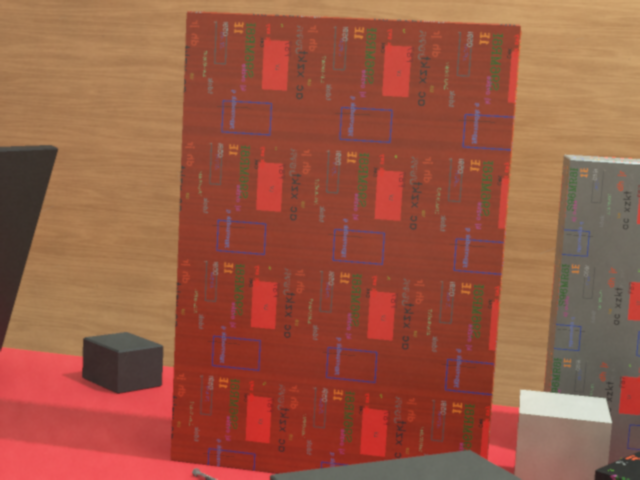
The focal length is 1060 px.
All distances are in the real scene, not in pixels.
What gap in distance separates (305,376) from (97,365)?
0.249m

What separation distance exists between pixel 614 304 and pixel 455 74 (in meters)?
0.203

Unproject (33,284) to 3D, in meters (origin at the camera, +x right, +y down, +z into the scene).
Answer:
(-0.322, 0.050, 1.190)

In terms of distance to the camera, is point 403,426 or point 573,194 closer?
point 403,426

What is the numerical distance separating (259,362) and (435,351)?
110 mm

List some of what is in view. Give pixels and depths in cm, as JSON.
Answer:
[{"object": "cube", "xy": [561, 436], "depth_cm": 63.9}, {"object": "block", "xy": [122, 362], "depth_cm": 82.0}]

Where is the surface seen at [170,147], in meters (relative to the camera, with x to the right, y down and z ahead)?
(-0.160, -0.099, 1.133)

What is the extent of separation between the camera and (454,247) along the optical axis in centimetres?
62.9

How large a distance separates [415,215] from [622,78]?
1.552ft

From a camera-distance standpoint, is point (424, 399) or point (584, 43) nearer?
point (424, 399)

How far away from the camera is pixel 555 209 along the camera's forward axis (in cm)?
104.7

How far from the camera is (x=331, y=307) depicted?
2.127 feet

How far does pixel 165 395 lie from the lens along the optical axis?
82.6 centimetres

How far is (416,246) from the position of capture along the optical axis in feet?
2.079

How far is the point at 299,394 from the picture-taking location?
2.163 ft

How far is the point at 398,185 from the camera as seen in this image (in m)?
0.631

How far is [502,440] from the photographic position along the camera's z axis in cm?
76.1

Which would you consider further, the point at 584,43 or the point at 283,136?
the point at 584,43
